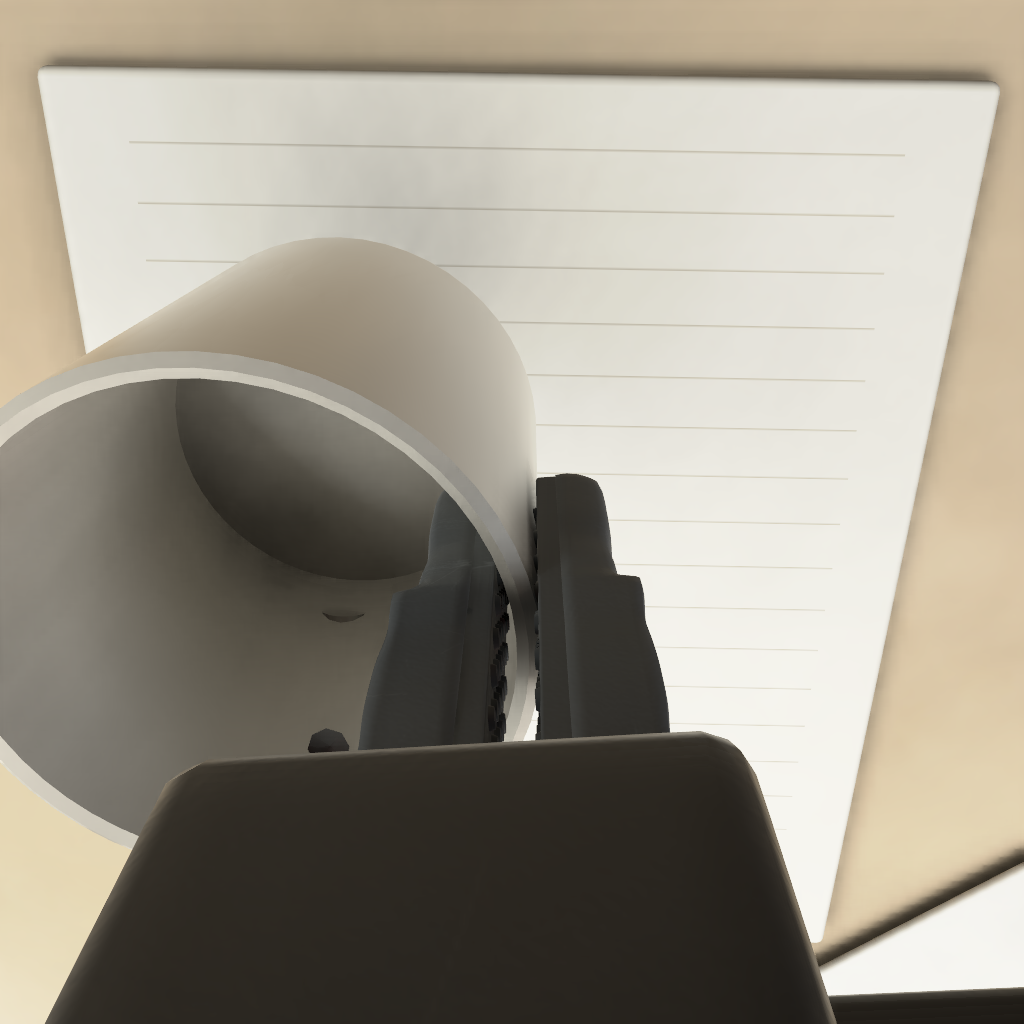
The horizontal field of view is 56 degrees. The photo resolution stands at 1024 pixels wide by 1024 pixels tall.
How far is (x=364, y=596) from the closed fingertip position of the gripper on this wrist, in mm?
73

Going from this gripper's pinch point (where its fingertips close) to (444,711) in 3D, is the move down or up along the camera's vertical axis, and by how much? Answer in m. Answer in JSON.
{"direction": "down", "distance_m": 0.020}

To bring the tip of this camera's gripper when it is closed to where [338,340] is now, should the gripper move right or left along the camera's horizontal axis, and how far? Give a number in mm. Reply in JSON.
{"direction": "left", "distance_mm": 26}

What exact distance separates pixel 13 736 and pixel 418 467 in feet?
0.336

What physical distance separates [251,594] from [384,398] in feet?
0.357

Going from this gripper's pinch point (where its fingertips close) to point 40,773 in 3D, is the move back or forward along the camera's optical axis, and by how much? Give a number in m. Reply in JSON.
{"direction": "back", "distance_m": 0.018}

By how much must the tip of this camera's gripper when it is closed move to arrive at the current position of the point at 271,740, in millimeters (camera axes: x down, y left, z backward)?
(42, 48, -14)

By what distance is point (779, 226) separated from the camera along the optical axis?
0.270 meters

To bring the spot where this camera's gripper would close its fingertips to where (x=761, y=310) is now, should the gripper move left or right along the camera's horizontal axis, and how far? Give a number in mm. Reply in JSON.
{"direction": "right", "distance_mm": 71}

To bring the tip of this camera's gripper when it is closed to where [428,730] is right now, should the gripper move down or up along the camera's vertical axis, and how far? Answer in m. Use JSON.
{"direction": "down", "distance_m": 0.022}

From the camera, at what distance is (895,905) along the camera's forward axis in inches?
15.36

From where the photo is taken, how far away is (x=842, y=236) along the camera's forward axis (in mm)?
270

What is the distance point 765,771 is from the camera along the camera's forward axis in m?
0.350

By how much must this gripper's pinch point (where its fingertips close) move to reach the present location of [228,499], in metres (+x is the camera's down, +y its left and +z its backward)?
(-0.005, 0.069, -0.059)

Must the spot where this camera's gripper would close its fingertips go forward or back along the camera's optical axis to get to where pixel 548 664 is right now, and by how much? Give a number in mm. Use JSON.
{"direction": "back", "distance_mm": 56}

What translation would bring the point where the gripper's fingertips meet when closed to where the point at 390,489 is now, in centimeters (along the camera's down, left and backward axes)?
(-0.7, 3.0, -5.6)

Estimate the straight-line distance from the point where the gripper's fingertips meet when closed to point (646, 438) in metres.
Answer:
0.136

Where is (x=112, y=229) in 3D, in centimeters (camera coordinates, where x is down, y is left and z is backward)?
(-8.1, 11.4, -27.3)

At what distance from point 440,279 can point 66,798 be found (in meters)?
0.117

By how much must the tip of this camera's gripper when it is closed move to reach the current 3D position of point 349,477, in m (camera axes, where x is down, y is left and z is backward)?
(-0.010, 0.040, -0.055)
